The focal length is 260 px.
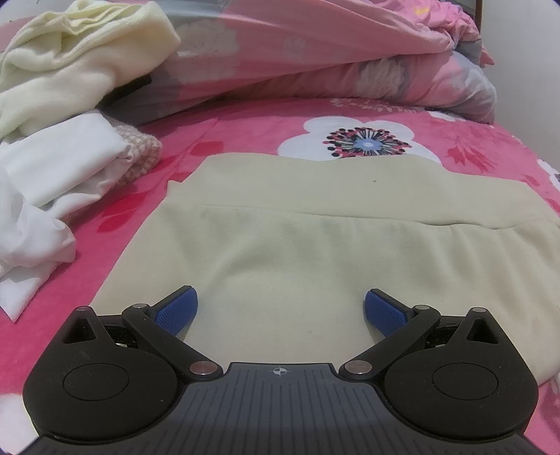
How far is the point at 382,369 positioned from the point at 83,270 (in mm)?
218

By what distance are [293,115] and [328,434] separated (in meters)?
0.461

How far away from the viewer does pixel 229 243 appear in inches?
6.62

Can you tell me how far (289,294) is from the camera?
0.481ft

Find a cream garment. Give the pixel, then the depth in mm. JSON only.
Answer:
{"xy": [315, 231], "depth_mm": 168}

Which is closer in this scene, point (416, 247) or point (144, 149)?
point (416, 247)

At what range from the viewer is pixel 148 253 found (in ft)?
0.529

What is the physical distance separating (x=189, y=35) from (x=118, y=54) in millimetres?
117

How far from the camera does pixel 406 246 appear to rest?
0.533 feet

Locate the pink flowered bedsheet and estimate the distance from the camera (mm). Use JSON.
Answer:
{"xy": [490, 147], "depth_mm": 418}

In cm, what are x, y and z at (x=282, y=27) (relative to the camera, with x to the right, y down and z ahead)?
(0.3, -31.4, 31.6)

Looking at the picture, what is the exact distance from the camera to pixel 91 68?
211mm

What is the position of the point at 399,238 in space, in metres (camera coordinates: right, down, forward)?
(0.081, 0.005, 0.165)

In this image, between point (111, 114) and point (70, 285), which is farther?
point (111, 114)

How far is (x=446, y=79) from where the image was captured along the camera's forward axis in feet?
1.564

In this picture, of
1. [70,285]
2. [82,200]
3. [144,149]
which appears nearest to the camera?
[70,285]

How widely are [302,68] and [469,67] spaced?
1.706 ft

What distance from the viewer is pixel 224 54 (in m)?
0.337

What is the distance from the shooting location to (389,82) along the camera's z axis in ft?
1.573
